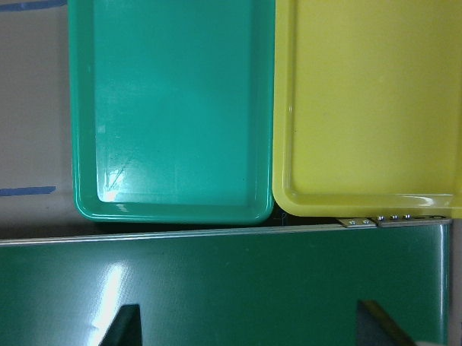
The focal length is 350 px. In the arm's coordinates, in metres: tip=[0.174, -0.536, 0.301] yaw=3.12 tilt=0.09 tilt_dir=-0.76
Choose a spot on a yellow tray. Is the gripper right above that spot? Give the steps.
Yellow tray: pixel (368, 83)
Spot straight below the gripper: (245, 217)
Offset right in the picture ≈ 0.154 m
Offset up in the picture ≈ 0.162 m
Picture right, in the arm's axes = (cos(yaw), sin(yaw)) = (cos(3.12), sin(3.12)) = (-1.000, 0.022)
Picture up, in the arm's axes = (-sin(yaw), cos(yaw)) = (-0.022, -1.000)
Move = offset right * picture right + offset up * picture up = 0.154 * (-1.000, 0.022) + 0.162 * (-0.022, -1.000) = (-0.158, -0.159) m
Goal = tip + move = (0.174, -0.536) + (-0.158, -0.159) = (0.016, -0.695) m
Distance to move = sqrt((-0.158)^2 + (-0.159)^2) = 0.224 m
Lined up (within 0.02 m)? 0.224 >= 0.02, so no
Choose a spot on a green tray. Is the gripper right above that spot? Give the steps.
Green tray: pixel (171, 75)
Spot straight below the gripper: (245, 217)
Offset right in the picture ≈ -0.090 m
Offset up in the picture ≈ 0.180 m
Picture right, in the arm's axes = (cos(yaw), sin(yaw)) = (cos(3.12), sin(3.12)) = (-1.000, 0.022)
Picture up, in the arm's axes = (-sin(yaw), cos(yaw)) = (-0.022, -1.000)
Move = offset right * picture right + offset up * picture up = -0.090 * (-1.000, 0.022) + 0.180 * (-0.022, -1.000) = (0.086, -0.182) m
Goal = tip + move = (0.174, -0.536) + (0.086, -0.182) = (0.260, -0.718) m
Distance to move = sqrt(0.086^2 + (-0.182)^2) = 0.201 m
Lined up (within 0.02 m)? 0.201 >= 0.02, so no
